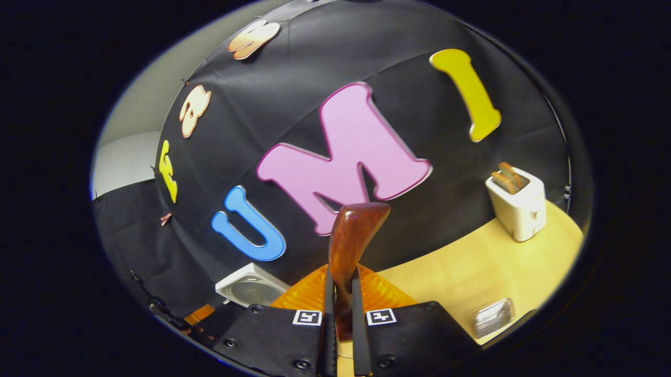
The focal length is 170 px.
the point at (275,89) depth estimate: 12 inches
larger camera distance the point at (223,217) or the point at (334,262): The point at (223,217)
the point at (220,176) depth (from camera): 16 inches
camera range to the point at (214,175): 16 inches
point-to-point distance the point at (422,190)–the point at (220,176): 22 inches
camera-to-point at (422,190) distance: 15 inches
